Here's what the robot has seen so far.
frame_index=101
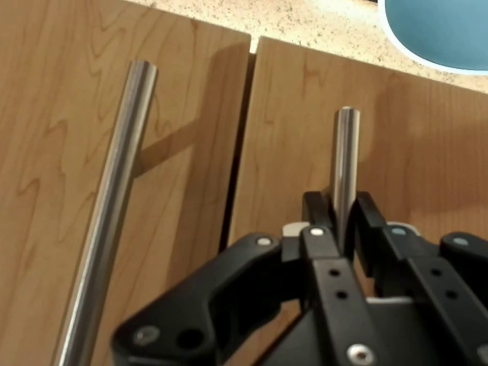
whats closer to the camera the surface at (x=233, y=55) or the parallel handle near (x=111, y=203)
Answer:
the parallel handle near (x=111, y=203)
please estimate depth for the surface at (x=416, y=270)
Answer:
~3.8 in
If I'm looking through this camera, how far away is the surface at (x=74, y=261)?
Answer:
~6.6 in
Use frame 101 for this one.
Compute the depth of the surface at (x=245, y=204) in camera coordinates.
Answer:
~7.3 in
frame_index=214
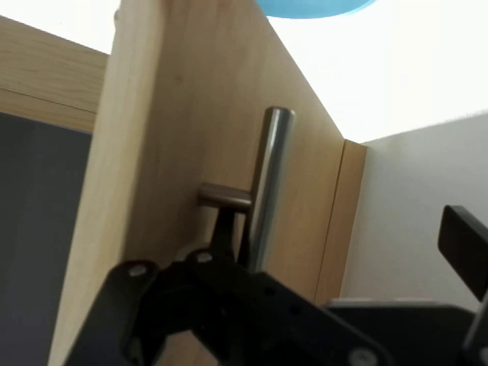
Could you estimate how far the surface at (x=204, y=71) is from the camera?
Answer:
~5.7 in
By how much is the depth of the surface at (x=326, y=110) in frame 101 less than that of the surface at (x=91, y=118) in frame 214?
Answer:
4.1 in
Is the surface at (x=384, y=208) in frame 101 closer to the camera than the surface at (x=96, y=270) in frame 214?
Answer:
no
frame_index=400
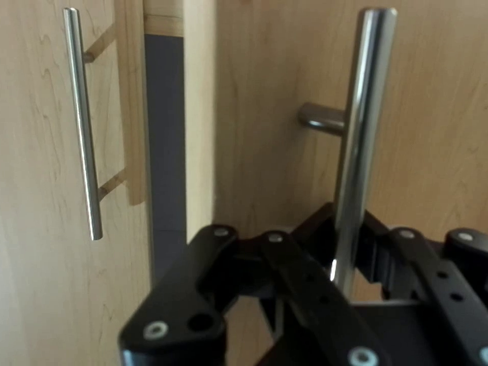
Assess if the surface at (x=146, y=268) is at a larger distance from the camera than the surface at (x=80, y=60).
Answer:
yes
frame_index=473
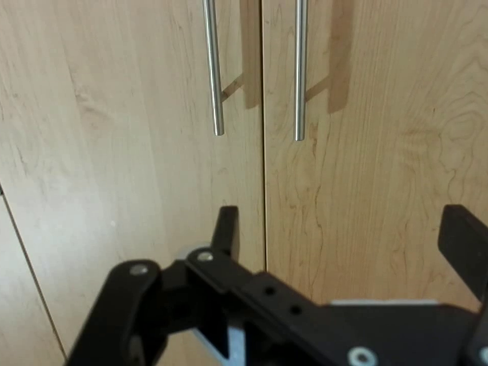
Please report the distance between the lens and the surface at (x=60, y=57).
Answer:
~18.5 in
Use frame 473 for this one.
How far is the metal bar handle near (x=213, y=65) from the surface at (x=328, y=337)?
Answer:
~14.3 in
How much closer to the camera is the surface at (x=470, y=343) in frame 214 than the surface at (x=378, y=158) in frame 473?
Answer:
14.1 in
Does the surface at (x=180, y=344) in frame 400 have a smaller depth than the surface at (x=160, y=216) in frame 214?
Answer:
yes
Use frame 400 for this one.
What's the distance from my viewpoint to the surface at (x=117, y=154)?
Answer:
~14.9 in
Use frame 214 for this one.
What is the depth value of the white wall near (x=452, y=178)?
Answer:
~16.9 in
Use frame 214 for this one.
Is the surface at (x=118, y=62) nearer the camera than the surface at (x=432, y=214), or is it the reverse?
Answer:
the surface at (x=118, y=62)
